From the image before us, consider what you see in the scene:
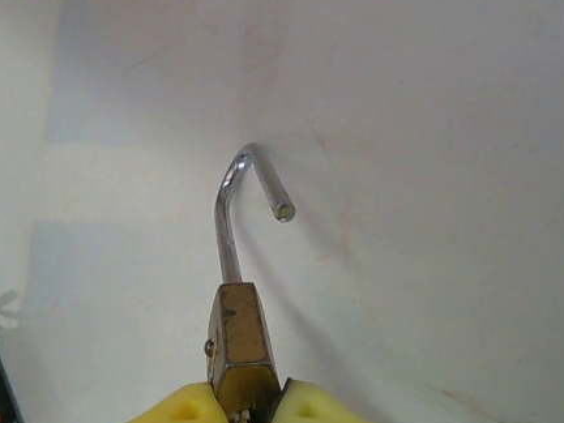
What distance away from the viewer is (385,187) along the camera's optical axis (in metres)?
0.11

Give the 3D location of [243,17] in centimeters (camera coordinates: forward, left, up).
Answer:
(15.1, 1.1, 5.6)

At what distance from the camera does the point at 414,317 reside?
0.350 feet

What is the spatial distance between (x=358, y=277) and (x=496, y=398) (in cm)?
3.7

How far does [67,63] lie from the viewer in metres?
0.27

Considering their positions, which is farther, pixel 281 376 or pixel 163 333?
pixel 163 333

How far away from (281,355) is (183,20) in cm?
11.7

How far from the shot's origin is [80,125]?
0.822 ft

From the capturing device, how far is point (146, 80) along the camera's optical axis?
0.20 meters

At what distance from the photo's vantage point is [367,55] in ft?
0.38

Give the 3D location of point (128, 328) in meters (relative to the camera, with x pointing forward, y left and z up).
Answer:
(0.209, 0.064, -0.049)

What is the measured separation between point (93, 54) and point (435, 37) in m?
0.18

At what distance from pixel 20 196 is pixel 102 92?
152 millimetres

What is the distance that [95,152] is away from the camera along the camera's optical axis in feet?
0.77

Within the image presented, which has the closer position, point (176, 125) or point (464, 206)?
point (464, 206)

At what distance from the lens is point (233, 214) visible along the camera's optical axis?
0.506 feet

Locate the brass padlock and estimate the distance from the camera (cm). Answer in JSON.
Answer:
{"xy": [240, 334], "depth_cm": 9.1}

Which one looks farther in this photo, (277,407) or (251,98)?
(251,98)
